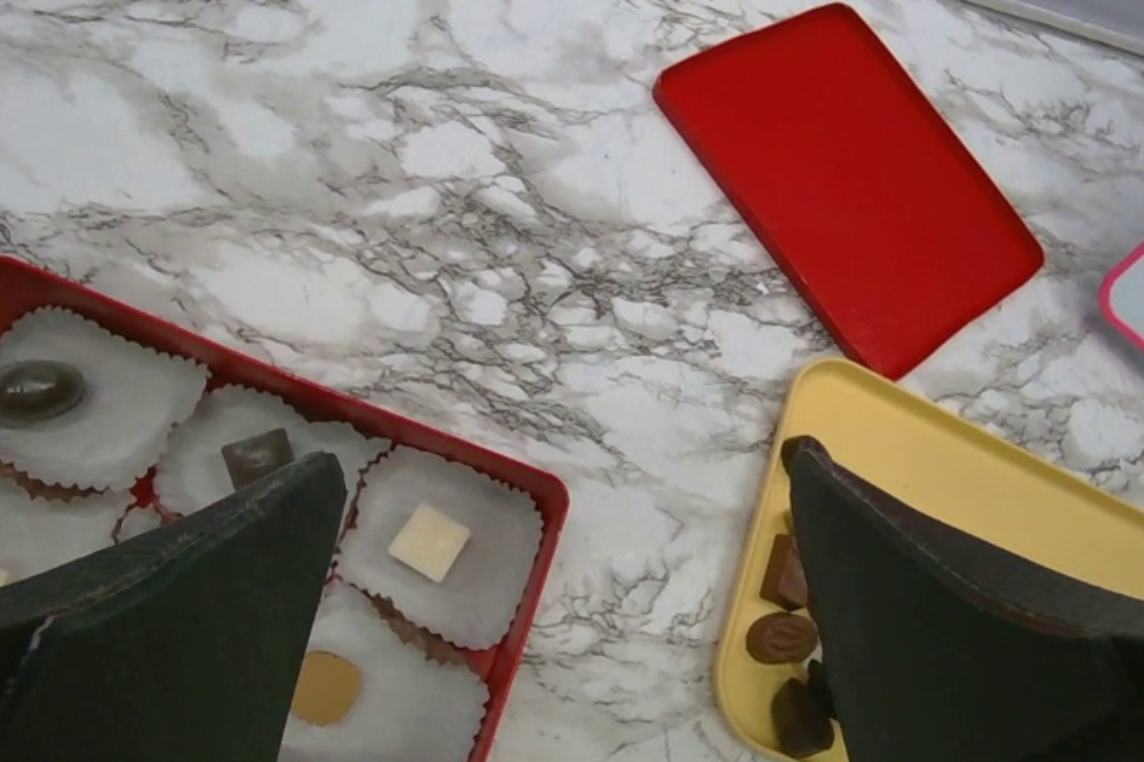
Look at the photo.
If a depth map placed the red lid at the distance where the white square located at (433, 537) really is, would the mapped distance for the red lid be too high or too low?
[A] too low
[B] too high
A
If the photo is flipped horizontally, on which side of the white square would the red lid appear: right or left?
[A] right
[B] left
B
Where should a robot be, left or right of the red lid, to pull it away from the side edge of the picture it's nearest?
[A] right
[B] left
B
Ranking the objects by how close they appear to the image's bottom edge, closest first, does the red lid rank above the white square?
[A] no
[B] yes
A
